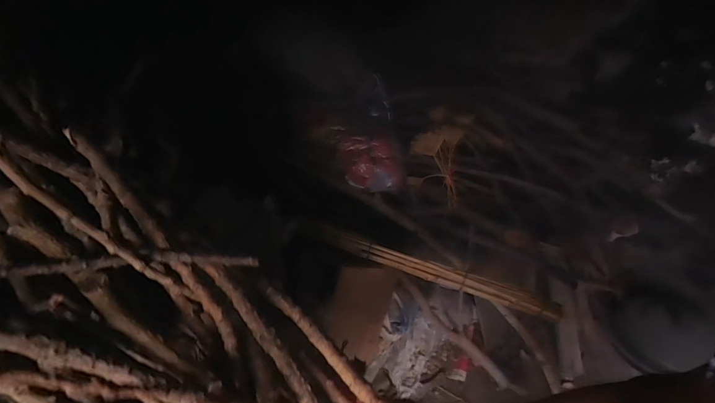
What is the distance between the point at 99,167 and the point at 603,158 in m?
1.516

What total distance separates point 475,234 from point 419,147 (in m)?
0.301

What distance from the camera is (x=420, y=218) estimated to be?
1.105 m

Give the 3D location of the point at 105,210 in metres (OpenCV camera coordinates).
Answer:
(-0.230, 0.008, 0.329)

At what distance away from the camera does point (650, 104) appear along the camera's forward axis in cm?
133.1

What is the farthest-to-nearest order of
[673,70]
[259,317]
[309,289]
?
[673,70] > [309,289] > [259,317]

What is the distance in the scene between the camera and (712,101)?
4.074ft

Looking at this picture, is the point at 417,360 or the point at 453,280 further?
the point at 417,360

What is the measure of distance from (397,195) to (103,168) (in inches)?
32.73

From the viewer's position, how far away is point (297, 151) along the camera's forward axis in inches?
38.11

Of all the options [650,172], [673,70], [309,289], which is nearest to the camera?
[309,289]

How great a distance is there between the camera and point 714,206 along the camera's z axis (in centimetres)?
124.2

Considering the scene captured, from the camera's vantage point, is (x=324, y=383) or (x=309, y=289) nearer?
(x=324, y=383)

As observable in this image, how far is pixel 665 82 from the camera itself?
4.196 ft

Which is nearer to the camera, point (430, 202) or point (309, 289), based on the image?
point (309, 289)

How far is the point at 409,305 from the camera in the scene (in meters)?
1.027

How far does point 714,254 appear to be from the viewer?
1336mm

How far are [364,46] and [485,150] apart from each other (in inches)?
22.38

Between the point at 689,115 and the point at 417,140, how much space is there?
1.052m

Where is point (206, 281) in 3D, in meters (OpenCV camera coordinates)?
(-0.145, 0.076, 0.347)

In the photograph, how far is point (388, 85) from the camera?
1.211 metres

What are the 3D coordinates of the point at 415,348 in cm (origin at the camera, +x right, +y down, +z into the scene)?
(21.2, 53.6, 132.2)

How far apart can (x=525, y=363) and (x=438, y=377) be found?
1.221 ft
